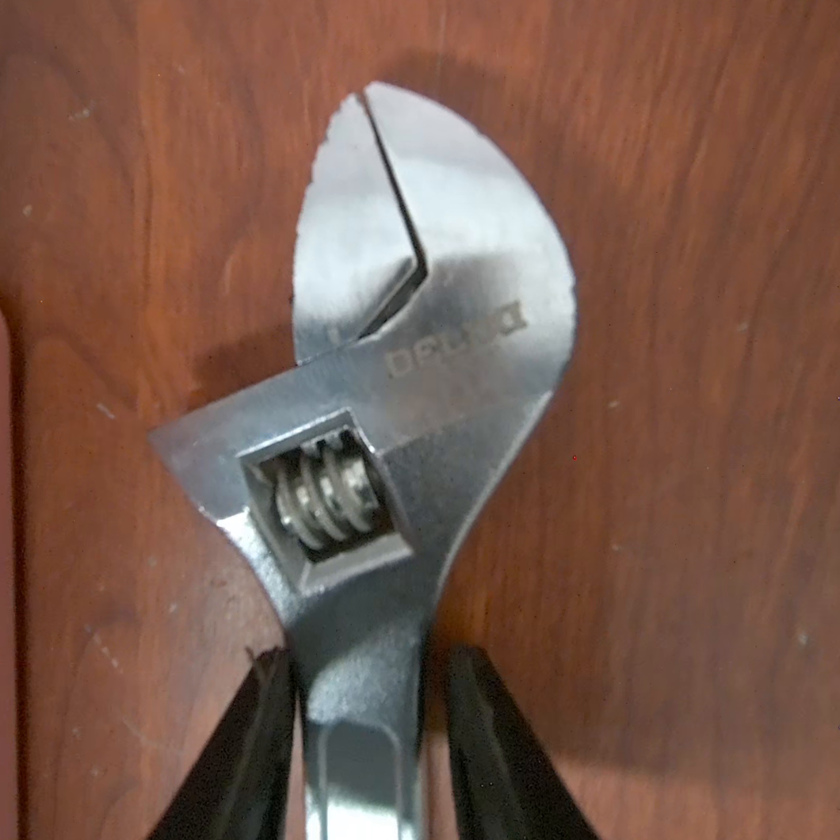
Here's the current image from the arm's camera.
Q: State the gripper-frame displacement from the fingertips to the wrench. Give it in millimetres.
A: Head 6 mm to the left, 43 mm up and 1 mm forward.
